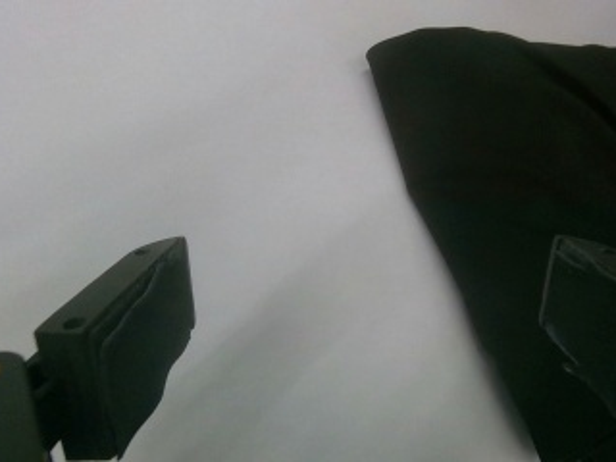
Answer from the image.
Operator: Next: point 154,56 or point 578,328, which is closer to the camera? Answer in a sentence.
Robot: Of point 154,56 and point 578,328, nearest the camera position is point 578,328.
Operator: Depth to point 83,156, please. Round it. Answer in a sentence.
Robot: In this image, the depth of point 83,156 is roughly 17 cm.
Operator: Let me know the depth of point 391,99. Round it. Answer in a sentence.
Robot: Point 391,99 has a depth from the camera of 20 cm.
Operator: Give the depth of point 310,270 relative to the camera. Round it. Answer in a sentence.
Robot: Point 310,270 is at a depth of 16 cm.
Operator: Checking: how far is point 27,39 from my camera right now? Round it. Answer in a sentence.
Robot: The z-distance from the camera to point 27,39 is 19 cm.
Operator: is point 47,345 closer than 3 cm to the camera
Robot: No.
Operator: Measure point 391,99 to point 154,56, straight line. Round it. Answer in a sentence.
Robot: The distance separating point 391,99 and point 154,56 is roughly 11 cm.
